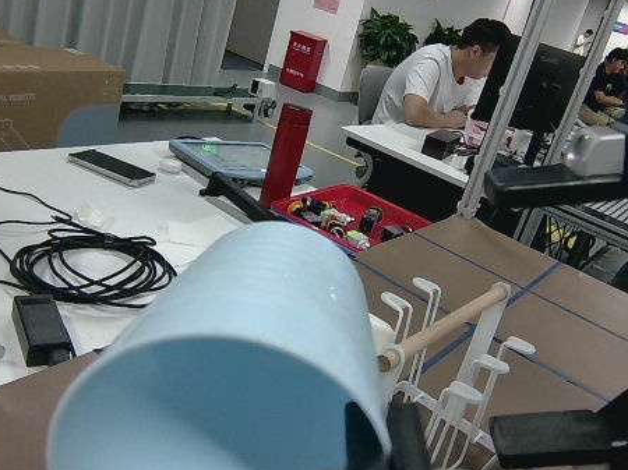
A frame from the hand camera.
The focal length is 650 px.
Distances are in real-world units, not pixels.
- d(the point at x=450, y=113, the point at x=384, y=366): 241.5 cm
- d(the point at x=175, y=350, the point at x=521, y=182): 11.1 cm
- d(the point at x=203, y=385, the point at x=567, y=332): 96.3 cm
- the point at x=43, y=207 depth value: 111.4 cm
